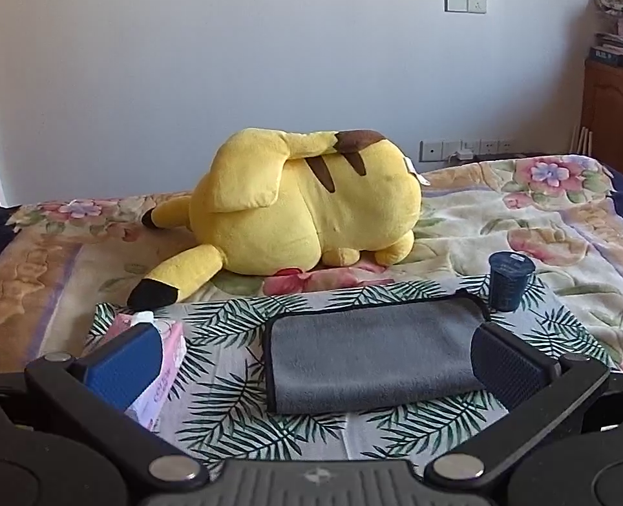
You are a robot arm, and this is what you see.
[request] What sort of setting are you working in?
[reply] It looks like a bedroom, with a bed covered in floral bedding against a plain wall.
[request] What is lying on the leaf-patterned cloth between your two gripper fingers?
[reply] A grey cloth with a dark border is lying on it.
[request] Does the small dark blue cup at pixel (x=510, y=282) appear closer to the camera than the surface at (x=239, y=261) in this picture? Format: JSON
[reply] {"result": true}
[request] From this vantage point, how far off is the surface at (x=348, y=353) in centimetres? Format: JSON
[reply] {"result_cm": 54.6}
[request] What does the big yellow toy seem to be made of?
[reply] It seems to be made of soft plush fabric.
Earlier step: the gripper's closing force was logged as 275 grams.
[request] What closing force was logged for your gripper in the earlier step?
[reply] The logged closing force was 275 grams.
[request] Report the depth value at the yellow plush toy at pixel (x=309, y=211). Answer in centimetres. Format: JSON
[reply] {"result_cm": 72.6}
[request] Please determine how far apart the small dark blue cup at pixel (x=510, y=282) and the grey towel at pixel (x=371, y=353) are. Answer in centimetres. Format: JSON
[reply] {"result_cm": 20.8}
